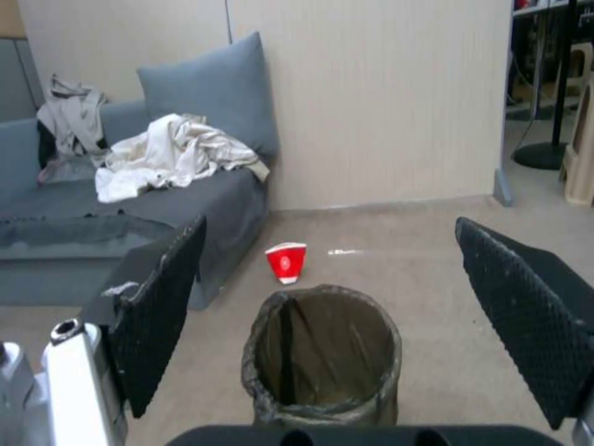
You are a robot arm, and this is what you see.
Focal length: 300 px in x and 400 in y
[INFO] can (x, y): <321, 354>
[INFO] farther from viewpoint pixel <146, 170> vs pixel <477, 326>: Pixel <146, 170>.
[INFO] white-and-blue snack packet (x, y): White-and-blue snack packet not found.
